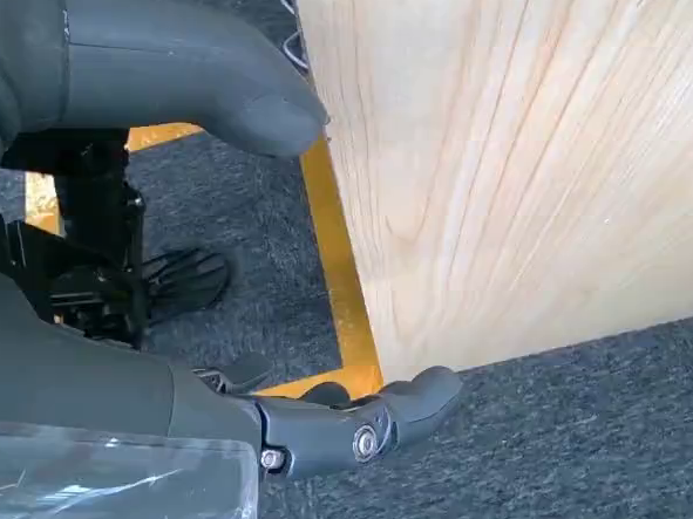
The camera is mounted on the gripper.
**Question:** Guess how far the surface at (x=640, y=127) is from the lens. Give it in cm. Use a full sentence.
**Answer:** The surface at (x=640, y=127) has a depth from the camera of 20.9 cm.

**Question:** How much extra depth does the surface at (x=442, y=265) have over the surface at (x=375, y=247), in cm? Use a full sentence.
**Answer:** The difference in camera distance, the surface at (x=442, y=265) minus the surface at (x=375, y=247), is 4.7 cm.

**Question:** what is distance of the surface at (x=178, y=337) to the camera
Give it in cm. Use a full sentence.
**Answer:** Looking through the camera, the surface at (x=178, y=337) is about 80.0 cm away.

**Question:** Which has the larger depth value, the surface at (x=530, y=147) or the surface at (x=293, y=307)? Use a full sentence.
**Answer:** Comparing the surface at (x=293, y=307) and the surface at (x=530, y=147), the more distant object is the surface at (x=293, y=307).

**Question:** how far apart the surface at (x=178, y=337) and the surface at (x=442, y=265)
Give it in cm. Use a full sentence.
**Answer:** The surface at (x=442, y=265) lies at a distance from the surface at (x=178, y=337) of about 60.0 cm.

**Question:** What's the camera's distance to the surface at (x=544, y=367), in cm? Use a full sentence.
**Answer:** The camera depth at the surface at (x=544, y=367) is 74.1 cm.

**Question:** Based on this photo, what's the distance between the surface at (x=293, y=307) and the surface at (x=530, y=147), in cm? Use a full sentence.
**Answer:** The actual distance between the surface at (x=293, y=307) and the surface at (x=530, y=147) is close to 64.2 cm.

